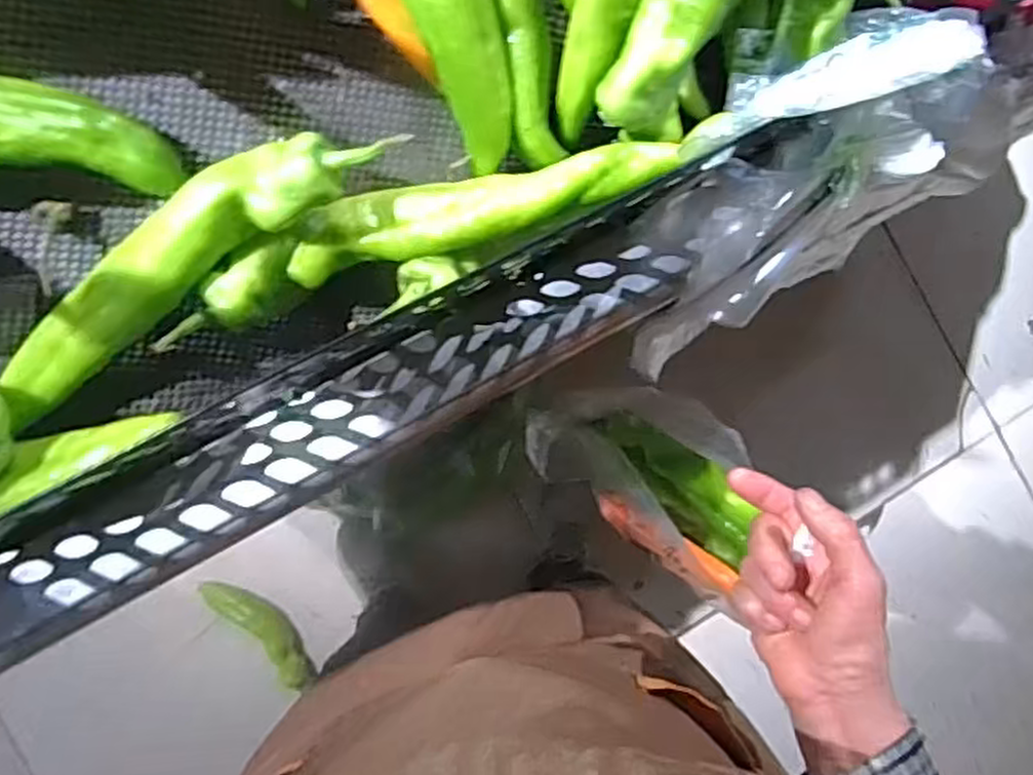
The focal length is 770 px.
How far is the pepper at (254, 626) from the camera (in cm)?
120.3
